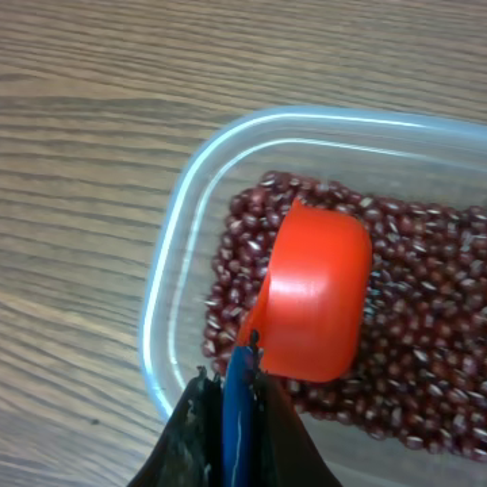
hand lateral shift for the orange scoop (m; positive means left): -0.017
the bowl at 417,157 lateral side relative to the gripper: right
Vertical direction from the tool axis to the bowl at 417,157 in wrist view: up
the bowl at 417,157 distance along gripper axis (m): 0.066
